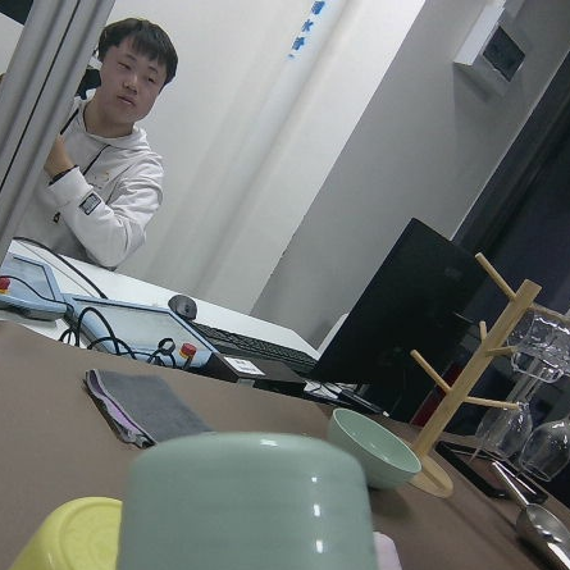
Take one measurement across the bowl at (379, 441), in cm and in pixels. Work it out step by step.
True span ≈ 13.5 cm
Edges: (338, 409), (404, 483)
Span in pixels = sqrt((404 - 338)^2 + (483 - 409)^2) = 99 px
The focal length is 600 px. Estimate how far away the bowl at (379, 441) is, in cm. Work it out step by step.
Distance = focal length * true span / span in pixels = 600 * 13.5 / 99 = 81.8 cm
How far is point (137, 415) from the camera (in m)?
0.65
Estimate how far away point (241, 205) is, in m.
2.73
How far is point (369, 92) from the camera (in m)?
2.34
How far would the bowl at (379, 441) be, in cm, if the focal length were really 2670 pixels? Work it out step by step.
Distance = focal length * true span / span in pixels = 2670 * 13.5 / 99 = 364.1 cm
